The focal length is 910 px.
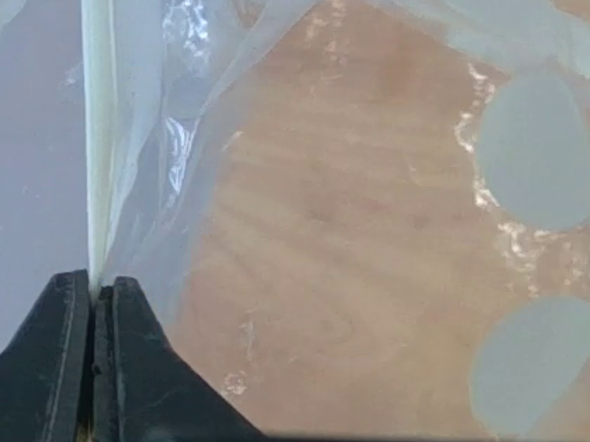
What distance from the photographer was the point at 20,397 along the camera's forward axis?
0.090 meters

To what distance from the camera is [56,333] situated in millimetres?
112

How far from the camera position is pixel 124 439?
81 millimetres

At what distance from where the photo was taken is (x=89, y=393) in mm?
98

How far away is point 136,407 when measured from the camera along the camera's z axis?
9.0cm

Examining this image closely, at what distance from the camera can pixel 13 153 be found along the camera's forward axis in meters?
0.574

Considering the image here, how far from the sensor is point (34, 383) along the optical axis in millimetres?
95

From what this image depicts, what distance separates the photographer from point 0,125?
1.853 feet
